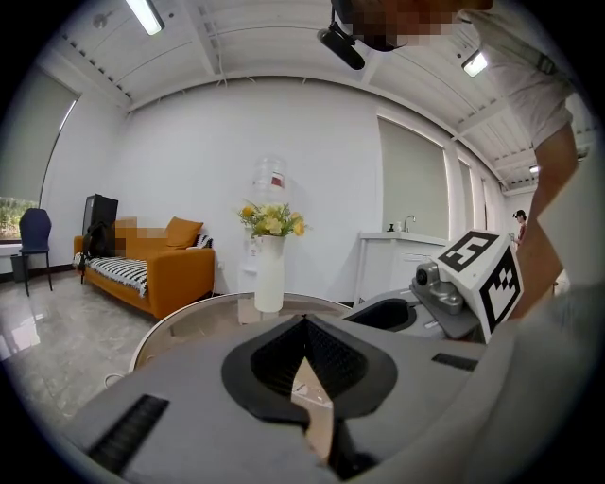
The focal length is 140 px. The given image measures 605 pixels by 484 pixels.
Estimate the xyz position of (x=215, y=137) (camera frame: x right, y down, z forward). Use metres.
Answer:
(-0.990, -1.170, 1.232)

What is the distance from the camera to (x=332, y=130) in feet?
4.379

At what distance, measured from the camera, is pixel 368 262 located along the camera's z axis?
123.8 cm

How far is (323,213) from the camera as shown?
1336 millimetres

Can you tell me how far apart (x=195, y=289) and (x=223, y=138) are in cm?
154.8

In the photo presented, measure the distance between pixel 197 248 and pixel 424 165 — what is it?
2.995 metres

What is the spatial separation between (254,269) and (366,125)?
200.8 centimetres

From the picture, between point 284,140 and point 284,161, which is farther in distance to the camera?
point 284,140

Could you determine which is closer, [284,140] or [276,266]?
[276,266]

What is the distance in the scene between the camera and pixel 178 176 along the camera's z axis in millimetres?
1204

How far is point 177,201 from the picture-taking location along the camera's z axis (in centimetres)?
120.9

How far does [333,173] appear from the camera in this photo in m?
1.340

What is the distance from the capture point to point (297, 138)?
4.286 feet

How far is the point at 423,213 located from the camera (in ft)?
5.124

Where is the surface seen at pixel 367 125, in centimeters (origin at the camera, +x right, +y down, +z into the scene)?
(77.9, -142.9, 136.9)

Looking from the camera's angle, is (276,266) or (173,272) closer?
(276,266)

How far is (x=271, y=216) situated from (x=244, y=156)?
127.6 cm

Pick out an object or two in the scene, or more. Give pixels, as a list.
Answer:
- orange sofa [165,269]
